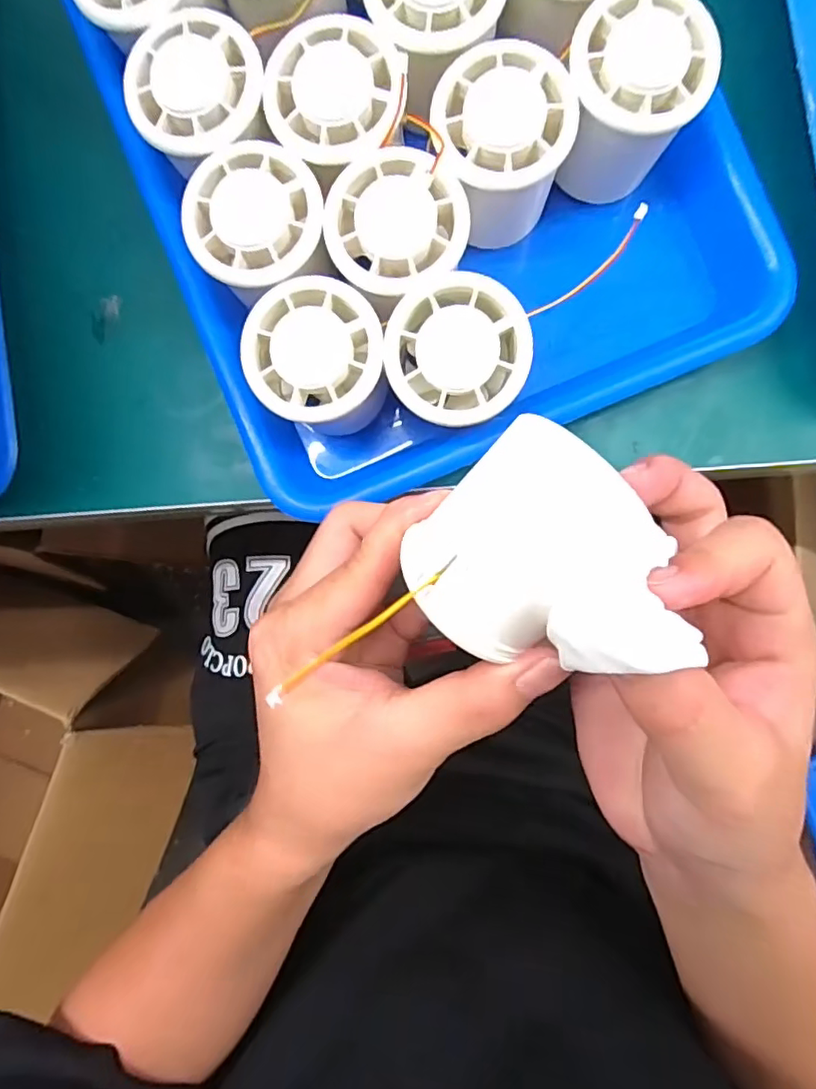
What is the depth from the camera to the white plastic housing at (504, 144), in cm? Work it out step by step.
Edge pixels: (501, 39), (501, 248)
Real size across the view ≈ 9.1 cm
Size in the image = 248 − 39 = 209 px
Focal length ≈ 570 px
Distance from the camera = focal length × real size ÷ size in the image = 570 × 9.1 ÷ 209 = 24.8 cm
